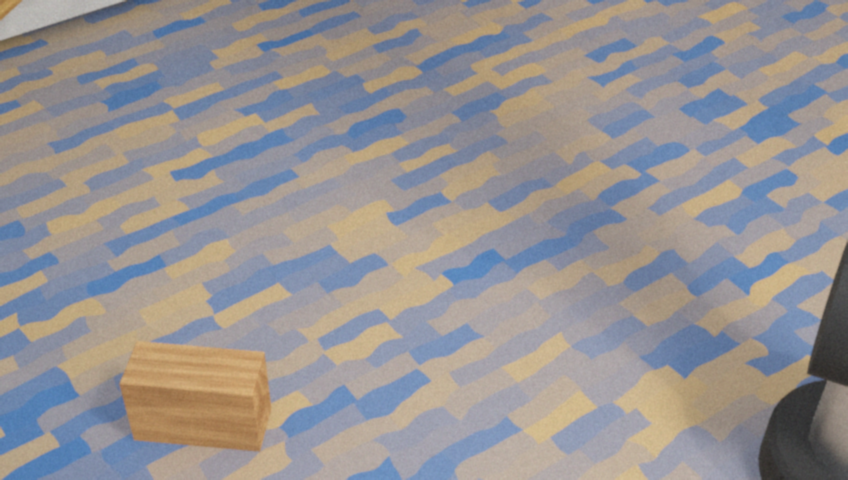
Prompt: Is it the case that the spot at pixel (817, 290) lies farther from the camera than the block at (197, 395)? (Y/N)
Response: Y

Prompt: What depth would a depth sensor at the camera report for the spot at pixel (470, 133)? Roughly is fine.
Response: 96 centimeters

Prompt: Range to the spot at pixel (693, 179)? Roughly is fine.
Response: 92 centimeters

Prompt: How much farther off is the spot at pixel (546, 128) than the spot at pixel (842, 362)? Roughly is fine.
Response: 38 centimeters

